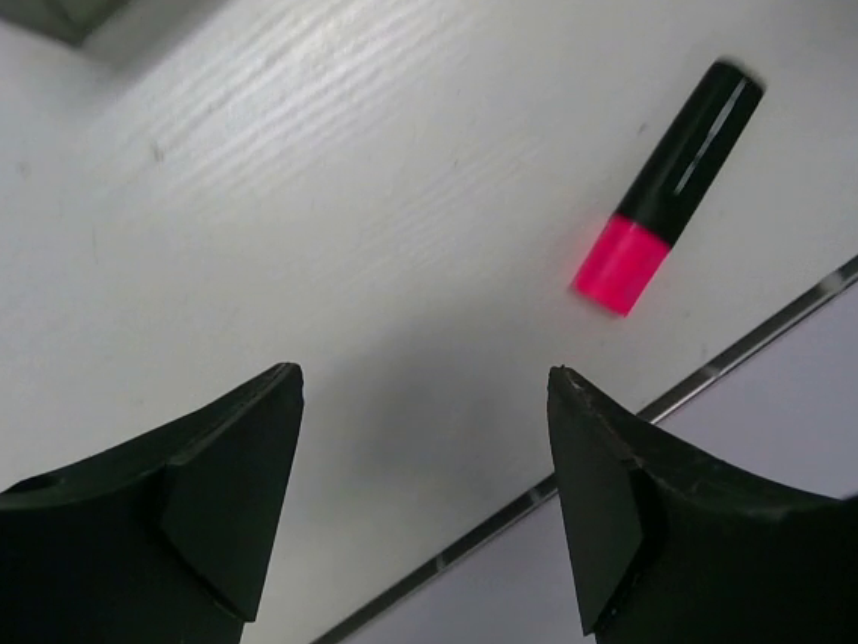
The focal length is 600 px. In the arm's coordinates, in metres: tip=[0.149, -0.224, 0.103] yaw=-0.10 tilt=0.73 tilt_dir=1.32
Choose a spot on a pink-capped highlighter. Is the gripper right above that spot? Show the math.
Pink-capped highlighter: at (660, 201)
Going straight down, the gripper lands at: (400, 316)
Error right in the image: about 0.099 m
Error up in the image: about 0.045 m
Image right, in the arm's axes = (cos(yaw), sin(yaw)) = (cos(-0.10), sin(-0.10)) = (0.995, -0.100)
Image up, in the arm's axes = (-sin(yaw), cos(yaw)) = (0.100, 0.995)
Move = error right * image right + error up * image up = 0.099 * (0.995, -0.100) + 0.045 * (0.100, 0.995) = (0.103, 0.035) m
New position = tip + move = (0.149, -0.224) + (0.103, 0.035) = (0.252, -0.189) m
Distance to move = sqrt(0.103^2 + 0.035^2) = 0.109 m
Lined up (within 0.02 m)? 0.109 >= 0.02, so no
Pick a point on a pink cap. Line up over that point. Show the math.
Pink cap: at (627, 254)
Going straight down, the gripper lands at: (400, 316)
Error right in the image: about 0.087 m
Error up in the image: about 0.026 m
Image right, in the arm's axes = (cos(yaw), sin(yaw)) = (cos(-0.10), sin(-0.10)) = (0.995, -0.100)
Image up, in the arm's axes = (-sin(yaw), cos(yaw)) = (0.100, 0.995)
Move = error right * image right + error up * image up = 0.087 * (0.995, -0.100) + 0.026 * (0.100, 0.995) = (0.089, 0.017) m
New position = tip + move = (0.149, -0.224) + (0.089, 0.017) = (0.238, -0.207) m
Distance to move = sqrt(0.089^2 + 0.017^2) = 0.091 m
Already lined up (within 0.02 m)? 0.091 >= 0.02, so no
